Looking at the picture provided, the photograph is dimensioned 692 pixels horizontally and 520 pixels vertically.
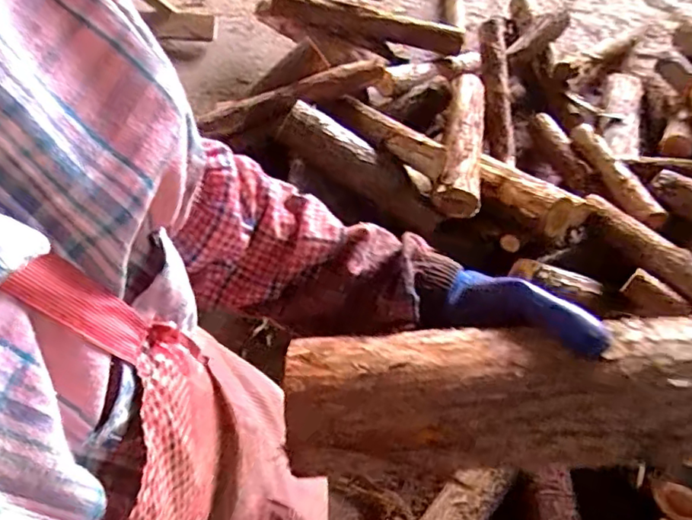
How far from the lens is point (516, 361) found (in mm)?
354

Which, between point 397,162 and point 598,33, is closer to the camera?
point 397,162

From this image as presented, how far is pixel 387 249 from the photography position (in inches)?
16.73

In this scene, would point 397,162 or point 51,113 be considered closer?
point 51,113

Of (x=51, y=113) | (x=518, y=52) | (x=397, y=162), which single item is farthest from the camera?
(x=518, y=52)

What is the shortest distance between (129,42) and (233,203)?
16.9 centimetres

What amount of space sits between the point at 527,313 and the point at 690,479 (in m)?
1.09

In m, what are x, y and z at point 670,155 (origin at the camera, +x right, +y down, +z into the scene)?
(0.983, -0.317, 1.697)

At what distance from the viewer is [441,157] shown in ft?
4.85

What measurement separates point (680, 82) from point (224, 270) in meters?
2.16

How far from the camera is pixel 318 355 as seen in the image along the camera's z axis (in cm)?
36.9

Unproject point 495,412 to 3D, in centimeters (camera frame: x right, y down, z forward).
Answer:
(9.0, 9.2, 33.9)

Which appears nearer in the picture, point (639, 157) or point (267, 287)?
point (267, 287)

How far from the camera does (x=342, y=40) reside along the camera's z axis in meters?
1.96

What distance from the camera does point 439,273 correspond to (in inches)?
16.54

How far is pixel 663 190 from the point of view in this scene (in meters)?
1.54

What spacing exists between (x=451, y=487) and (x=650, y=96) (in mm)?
1724

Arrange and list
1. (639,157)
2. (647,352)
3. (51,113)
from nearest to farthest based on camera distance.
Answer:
1. (51,113)
2. (647,352)
3. (639,157)

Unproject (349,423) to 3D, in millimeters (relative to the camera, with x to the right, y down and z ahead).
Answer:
(2, 102, 349)

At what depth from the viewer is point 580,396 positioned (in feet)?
1.10

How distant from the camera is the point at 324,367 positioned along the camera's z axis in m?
0.36

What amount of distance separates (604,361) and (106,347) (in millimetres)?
285

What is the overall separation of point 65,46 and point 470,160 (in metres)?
1.44
